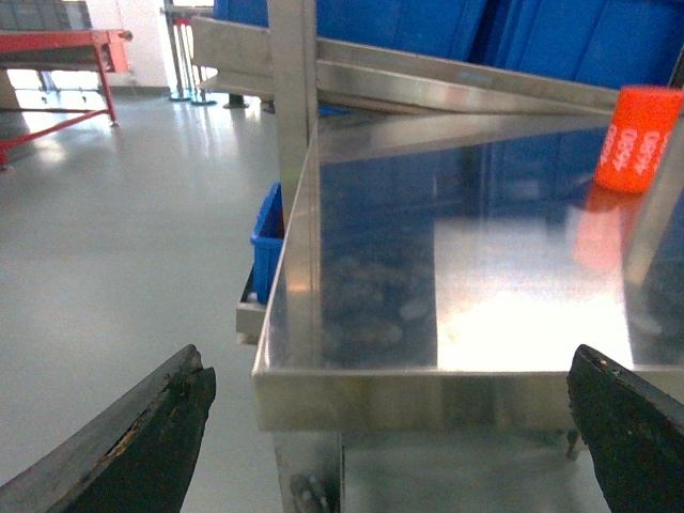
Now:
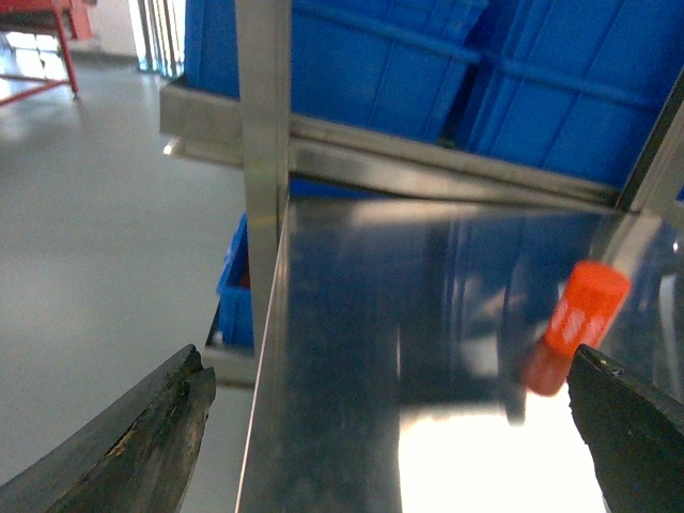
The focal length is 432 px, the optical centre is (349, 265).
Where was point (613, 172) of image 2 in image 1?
[654, 79]
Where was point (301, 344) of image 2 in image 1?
[339, 188]
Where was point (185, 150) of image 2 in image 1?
[217, 84]
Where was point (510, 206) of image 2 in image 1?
[544, 116]
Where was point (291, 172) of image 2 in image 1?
[319, 94]
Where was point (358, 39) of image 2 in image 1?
out of view
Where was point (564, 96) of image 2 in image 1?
[593, 1]
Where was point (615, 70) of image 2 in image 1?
out of view
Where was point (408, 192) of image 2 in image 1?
[438, 109]
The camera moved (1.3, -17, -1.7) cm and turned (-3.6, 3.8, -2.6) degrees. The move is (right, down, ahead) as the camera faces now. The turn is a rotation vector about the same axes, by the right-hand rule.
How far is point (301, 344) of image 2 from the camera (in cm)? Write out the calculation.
Same point in image 1: (339, 188)
Lens distortion: small
With the camera's turn undone = (339, 188) rotated by (3.6, -3.8, 2.6) degrees = (314, 158)
Parallax in y = 158 - 344 = -186 px
Pixels from centre = 158 - 265 = -107 px
Depth = (focal length × move down - pixels from centre × move ahead) / parallax = (432 × (-17) - (-107) × (-1.7)) / (-186) = (-7344 - 181.9) / (-186) = -7525.9 / (-186) = 40.5 cm
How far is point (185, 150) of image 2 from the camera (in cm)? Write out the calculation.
Same point in image 1: (217, 84)
Lens distortion: small
With the camera's turn undone = (217, 84) rotated by (3.6, -3.8, 2.6) degrees = (190, 40)
Parallax in y = 40 - 150 = -110 px
Pixels from centre = 40 - 265 = -225 px
Depth = (focal length × move down - pixels from centre × move ahead) / parallax = (432 × (-17) - (-225) × (-1.7)) / (-110) = (-7344 - 382.5) / (-110) = -7726.5 / (-110) = 70.2 cm
